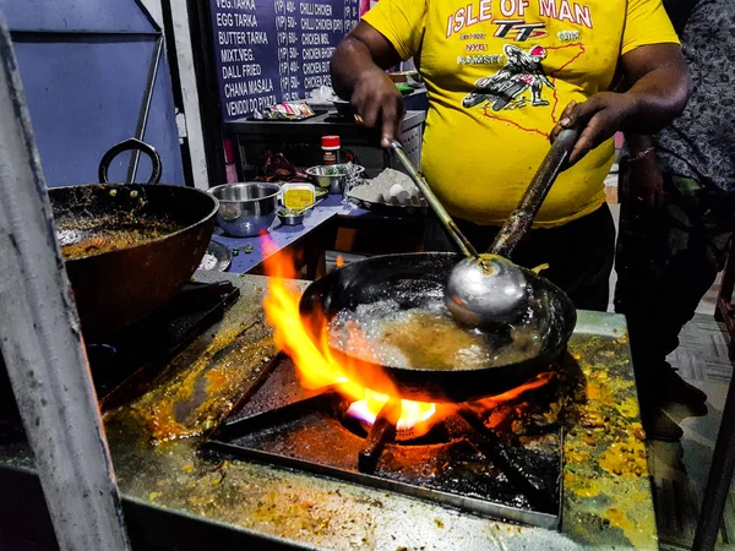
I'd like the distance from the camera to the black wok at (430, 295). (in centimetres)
I'd say 99.5 centimetres.
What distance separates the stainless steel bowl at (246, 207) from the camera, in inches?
Roughly 64.1 inches from the viewpoint.
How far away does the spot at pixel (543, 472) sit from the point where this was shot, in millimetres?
Close to 730 millimetres.
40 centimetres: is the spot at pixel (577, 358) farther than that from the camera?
Yes
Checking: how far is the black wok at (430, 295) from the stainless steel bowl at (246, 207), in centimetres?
approx 74.3 centimetres
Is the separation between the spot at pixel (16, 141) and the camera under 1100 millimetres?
Yes
